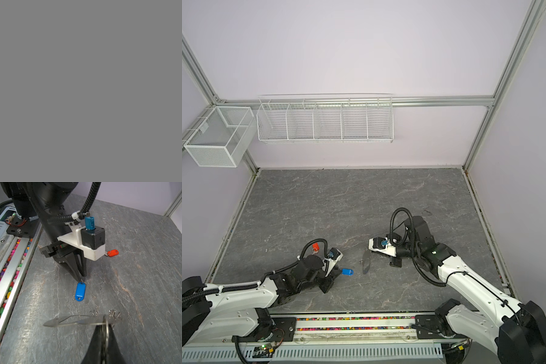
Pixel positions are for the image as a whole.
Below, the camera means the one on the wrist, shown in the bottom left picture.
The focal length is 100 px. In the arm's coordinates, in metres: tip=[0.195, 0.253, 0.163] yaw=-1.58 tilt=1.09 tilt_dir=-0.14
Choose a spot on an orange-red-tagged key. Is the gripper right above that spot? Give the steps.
Orange-red-tagged key: at (112, 252)
Spot straight below the gripper: (101, 327)
Error right in the picture ≈ 0.080 m
Error up in the picture ≈ 0.242 m
Picture right, in the arm's axes = (cos(yaw), sin(yaw)) = (cos(-1.58), sin(-1.58)) = (-0.009, -1.000)
Picture up, in the arm's axes = (-sin(yaw), cos(yaw)) = (1.000, -0.009)
Move = error right × picture right + error up × picture up = 0.080 × (-0.009, -1.000) + 0.242 × (1.000, -0.009) = (0.241, -0.082) m
Target = tip + move = (0.195, 0.253) + (0.241, -0.082) = (0.436, 0.171) m
Distance to move = √(0.241² + (-0.082)²) = 0.255 m
Lined up (within 0.02 m)? 0.255 ≥ 0.02, so no
